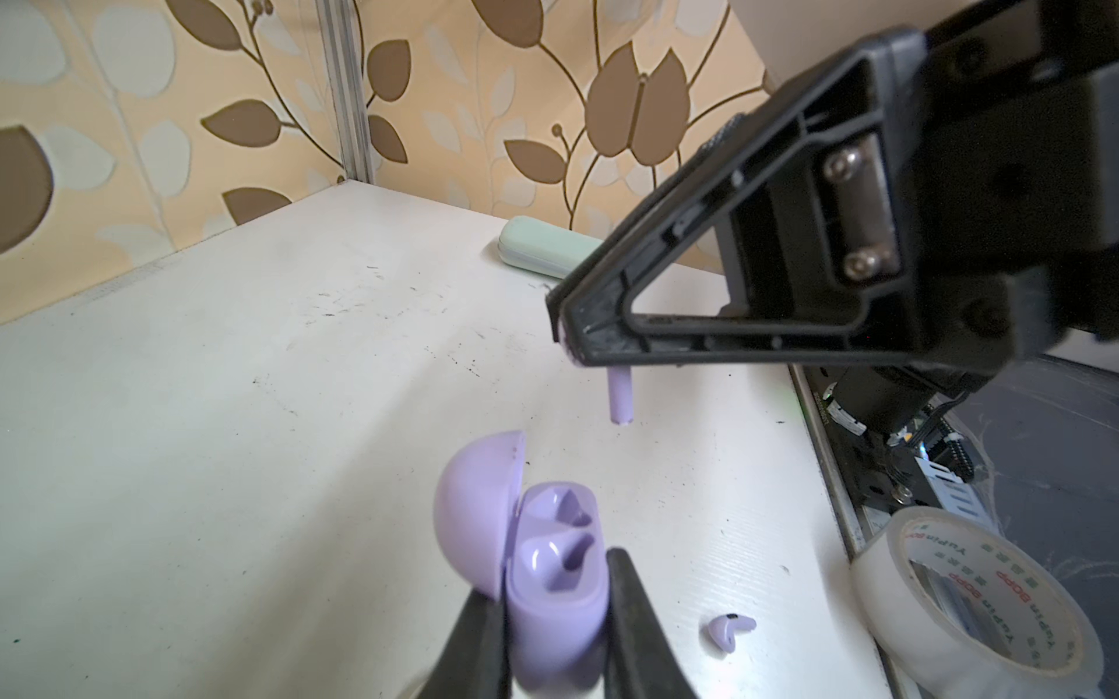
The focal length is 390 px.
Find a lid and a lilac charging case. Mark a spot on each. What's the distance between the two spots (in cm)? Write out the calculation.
Lid: at (478, 515), depth ≈ 8.1 cm
Lilac charging case: at (554, 562), depth ≈ 8.0 cm
Difference in the image plane ≈ 1.8 cm
Depth difference = 8.1 − 8.0 = 0.1 cm
Distance = √(difference in the image plane² + depth difference²) = √(1.8² + 0.1²) = 1.8 cm
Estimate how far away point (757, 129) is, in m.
0.083
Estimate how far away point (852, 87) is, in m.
0.080
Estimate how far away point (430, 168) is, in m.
0.703
